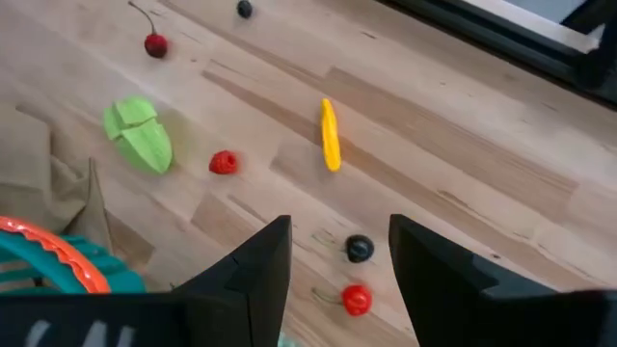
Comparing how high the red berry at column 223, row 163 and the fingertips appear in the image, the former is higher.
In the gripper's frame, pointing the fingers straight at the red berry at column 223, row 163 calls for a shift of 3.8 inches to the left and 1.5 inches down.
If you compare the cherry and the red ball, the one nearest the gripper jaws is the red ball.
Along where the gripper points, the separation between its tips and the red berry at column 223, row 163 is 7.1 inches.
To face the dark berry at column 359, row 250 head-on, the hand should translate 1.1 inches to the right and 3.8 inches down.
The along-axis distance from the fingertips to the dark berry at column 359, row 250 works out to 5.0 inches.
